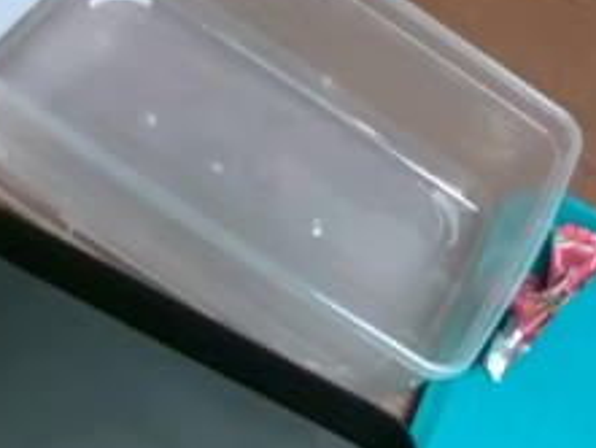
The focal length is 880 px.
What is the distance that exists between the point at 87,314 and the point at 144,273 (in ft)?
0.120

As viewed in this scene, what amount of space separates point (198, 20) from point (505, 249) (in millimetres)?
244

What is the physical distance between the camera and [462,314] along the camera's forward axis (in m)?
0.469

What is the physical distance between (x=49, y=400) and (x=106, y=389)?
2.9 cm

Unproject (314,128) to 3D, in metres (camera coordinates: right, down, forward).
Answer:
(0.010, -0.059, 0.560)

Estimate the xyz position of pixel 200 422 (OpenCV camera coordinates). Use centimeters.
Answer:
(-5.1, 10.5, 45.4)

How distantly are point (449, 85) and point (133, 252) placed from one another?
0.199 meters

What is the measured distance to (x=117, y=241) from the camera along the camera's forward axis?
1.533 ft

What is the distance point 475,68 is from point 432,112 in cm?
4.7

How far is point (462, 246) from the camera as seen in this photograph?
54.7 centimetres

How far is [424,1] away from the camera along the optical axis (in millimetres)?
641

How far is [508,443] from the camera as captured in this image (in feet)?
1.633

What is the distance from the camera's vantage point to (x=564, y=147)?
482 mm

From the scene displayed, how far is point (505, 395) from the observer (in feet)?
1.679

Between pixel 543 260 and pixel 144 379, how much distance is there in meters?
0.263

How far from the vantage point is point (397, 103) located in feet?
1.786

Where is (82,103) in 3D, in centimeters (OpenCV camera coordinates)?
(-12.5, -6.9, 52.3)

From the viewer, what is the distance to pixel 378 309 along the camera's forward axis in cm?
51.4
